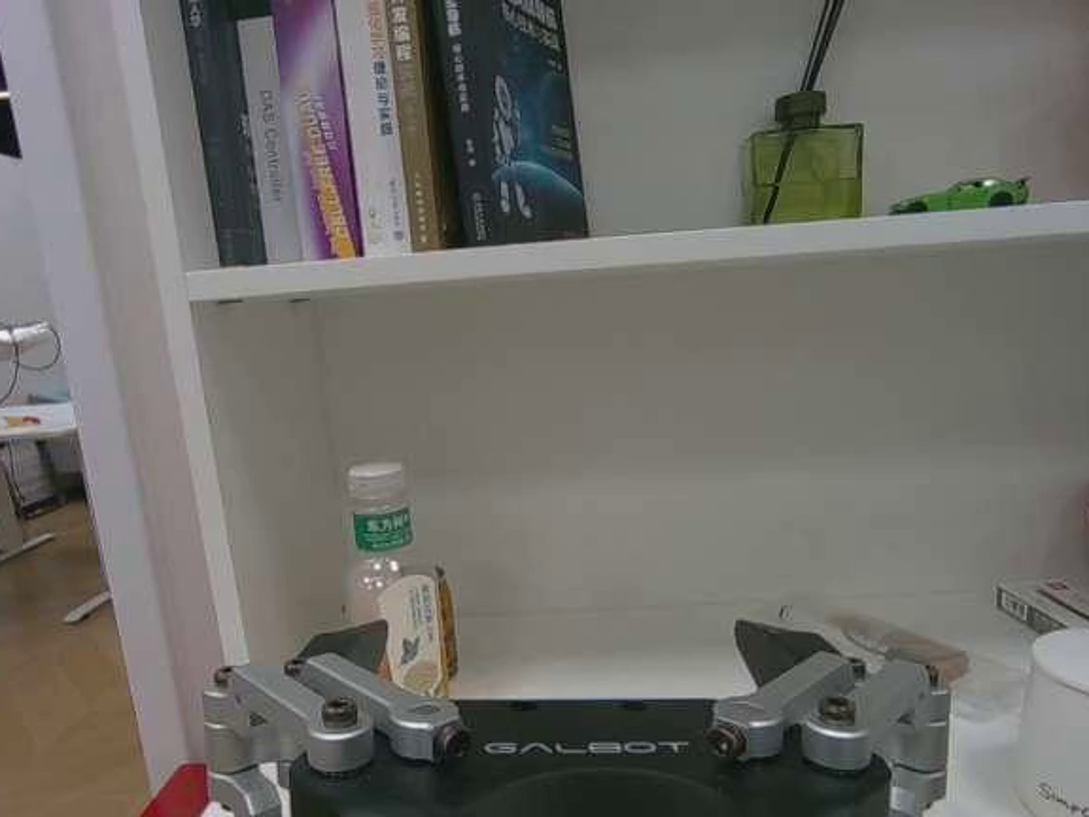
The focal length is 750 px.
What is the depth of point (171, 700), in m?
0.81
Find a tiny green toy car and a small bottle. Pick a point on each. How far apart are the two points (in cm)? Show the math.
Tiny green toy car: pixel (972, 193), depth: about 45.3 cm
Small bottle: pixel (800, 165), depth: about 61.6 cm
Difference across the image: about 9.5 cm
Depth difference = 61.6 - 45.3 = 16.3 cm
Straight-line distance = sqrt(difference across the image^2 + depth difference^2) = sqrt(9.5^2 + 16.3^2) = 18.9 cm
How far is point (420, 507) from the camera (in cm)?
71.7
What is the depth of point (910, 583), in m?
0.73
